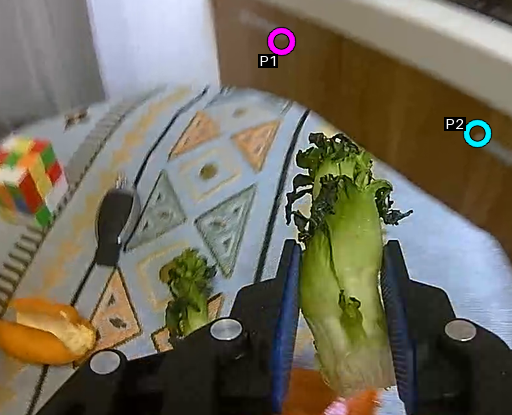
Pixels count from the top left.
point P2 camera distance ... 35.2 centimetres
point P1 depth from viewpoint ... 59.1 centimetres
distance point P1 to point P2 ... 35.6 centimetres
